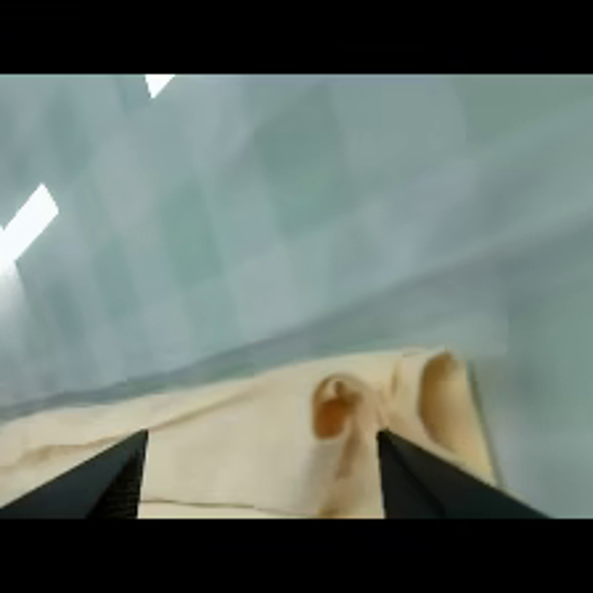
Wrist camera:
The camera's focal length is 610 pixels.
Input: How far is it from the spot at (96, 459) over to the spot at (424, 464), in inches? Roughly is fine.
Output: 4 inches
Input: The spot at (538, 348) is how far from the camera, in inches? Roughly is fine.
Output: 6 inches
Input: Order the spot at (96, 459) and the spot at (109, 186) by distance to the camera: which is closest?
Output: The spot at (96, 459)
Input: Which would the camera see as farther away: the spot at (424, 464) or the spot at (218, 149)?
Output: The spot at (218, 149)
